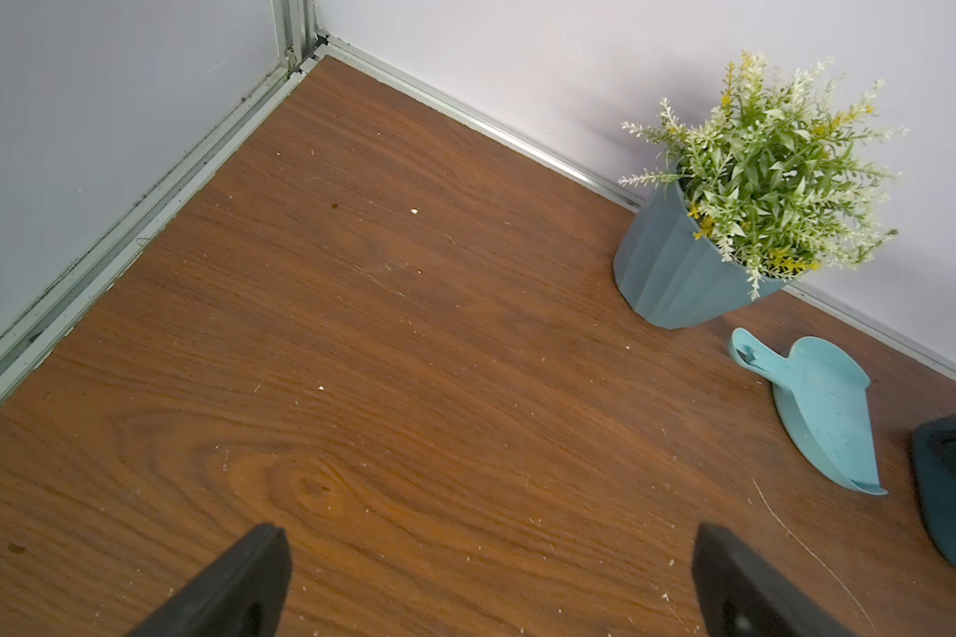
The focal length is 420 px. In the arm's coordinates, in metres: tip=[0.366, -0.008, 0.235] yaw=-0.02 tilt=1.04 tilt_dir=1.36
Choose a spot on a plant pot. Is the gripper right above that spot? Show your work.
Plant pot: at (681, 286)
Going straight down, the gripper lands at: (378, 544)
Error right in the picture ≈ 0.223 m
Error up in the picture ≈ 0.179 m
Picture right, in the arm's axes = (cos(yaw), sin(yaw)) = (cos(-0.02), sin(-0.02)) = (1.000, -0.020)
Picture up, in the arm's axes = (-sin(yaw), cos(yaw)) = (0.020, 1.000)
Move = error right × picture right + error up × picture up = 0.223 × (1.000, -0.020) + 0.179 × (0.020, 1.000) = (0.227, 0.175) m
Target = tip + move = (0.366, -0.008) + (0.227, 0.175) = (0.593, 0.167) m
Distance to move = √(0.227² + 0.175²) = 0.287 m
Lined up (within 0.02 m)? 0.287 ≥ 0.02, so no
